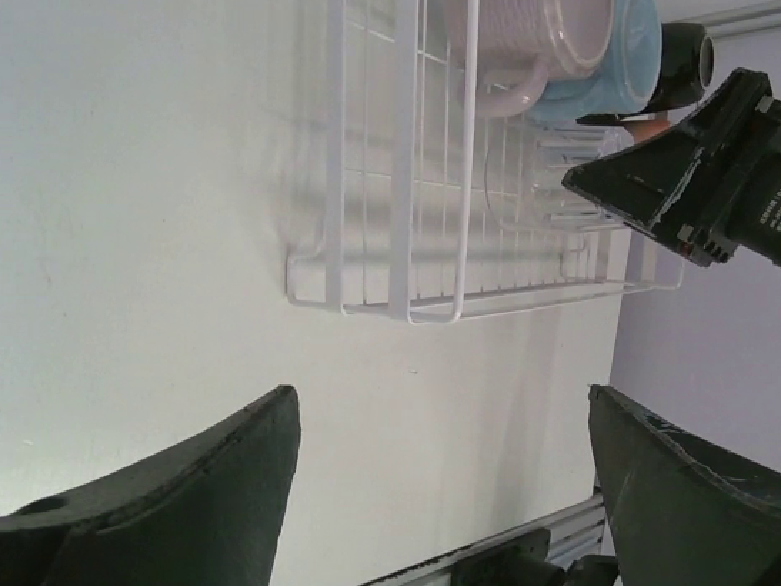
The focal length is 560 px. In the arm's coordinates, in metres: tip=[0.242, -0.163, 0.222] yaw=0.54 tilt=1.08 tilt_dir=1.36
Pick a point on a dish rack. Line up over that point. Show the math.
Dish rack: at (373, 202)
Spot straight below the gripper: (111, 326)
Offset right in the image ≈ 0.186 m
Offset up in the image ≈ 0.067 m
Image right, in the arm's axes = (cos(yaw), sin(yaw)) = (cos(0.54), sin(0.54)) = (0.858, 0.514)
Image up, in the arm's axes = (-sin(yaw), cos(yaw)) = (-0.514, 0.858)
Move = offset right × image right + offset up × image up = 0.186 × (0.858, 0.514) + 0.067 × (-0.514, 0.858) = (0.125, 0.153) m
Target = tip + move = (0.242, -0.163) + (0.125, 0.153) = (0.367, -0.010) m
Length of the move = √(0.125² + 0.153²) = 0.198 m
Lined up to begin with (within 0.02 m)? 0.198 ≥ 0.02, so no
